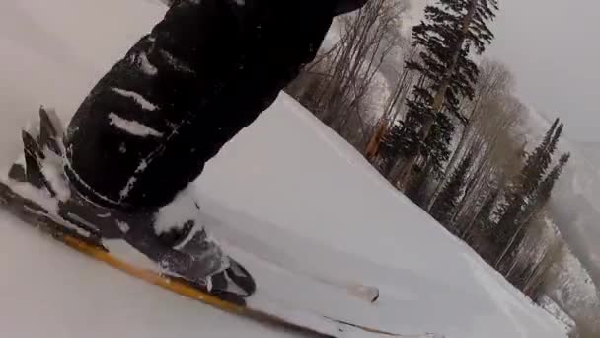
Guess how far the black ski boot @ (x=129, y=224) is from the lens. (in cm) 97.9
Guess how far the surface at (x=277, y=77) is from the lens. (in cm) 89.0
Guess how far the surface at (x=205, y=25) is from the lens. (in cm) 84.6
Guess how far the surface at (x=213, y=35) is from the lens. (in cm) 84.9
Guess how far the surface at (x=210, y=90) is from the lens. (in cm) 87.7
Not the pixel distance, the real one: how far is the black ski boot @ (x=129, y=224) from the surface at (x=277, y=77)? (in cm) 26.4
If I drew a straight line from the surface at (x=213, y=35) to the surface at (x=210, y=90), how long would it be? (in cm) 6.2
